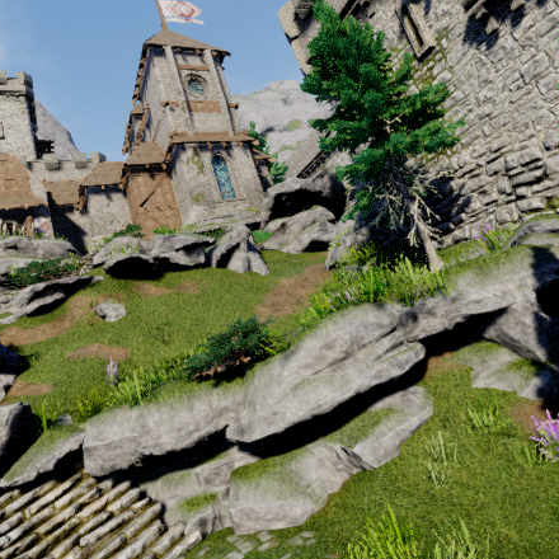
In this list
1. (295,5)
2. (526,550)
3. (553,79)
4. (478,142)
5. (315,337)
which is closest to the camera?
(526,550)

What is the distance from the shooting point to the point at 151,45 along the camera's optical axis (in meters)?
30.8

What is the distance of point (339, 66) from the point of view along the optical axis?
39.0 feet

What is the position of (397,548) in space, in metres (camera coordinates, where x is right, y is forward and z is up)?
(1.40, 5.15, -3.16)

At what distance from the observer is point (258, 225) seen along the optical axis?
91.4ft

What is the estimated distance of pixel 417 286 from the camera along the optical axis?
8.26 metres

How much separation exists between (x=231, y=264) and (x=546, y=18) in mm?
15282

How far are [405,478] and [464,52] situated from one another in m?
13.2

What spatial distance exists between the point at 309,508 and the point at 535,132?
11790 millimetres

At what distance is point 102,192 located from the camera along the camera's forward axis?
32529mm

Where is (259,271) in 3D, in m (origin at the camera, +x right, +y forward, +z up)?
(-0.97, 20.29, 0.50)

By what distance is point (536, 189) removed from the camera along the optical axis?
1140 centimetres

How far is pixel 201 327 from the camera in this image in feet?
49.9

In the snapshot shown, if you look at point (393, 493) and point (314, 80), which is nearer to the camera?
point (393, 493)

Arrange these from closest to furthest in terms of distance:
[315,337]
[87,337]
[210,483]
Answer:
[315,337] → [210,483] → [87,337]

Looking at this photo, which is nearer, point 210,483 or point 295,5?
point 210,483

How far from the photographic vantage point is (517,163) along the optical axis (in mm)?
11847

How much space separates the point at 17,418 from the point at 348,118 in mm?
12225

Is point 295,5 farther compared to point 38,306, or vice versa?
point 295,5

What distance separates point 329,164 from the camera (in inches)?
1598

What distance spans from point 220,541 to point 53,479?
3984mm

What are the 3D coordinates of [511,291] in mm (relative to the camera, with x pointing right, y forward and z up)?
(4255, 7455, -189)

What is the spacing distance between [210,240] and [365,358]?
1365 centimetres
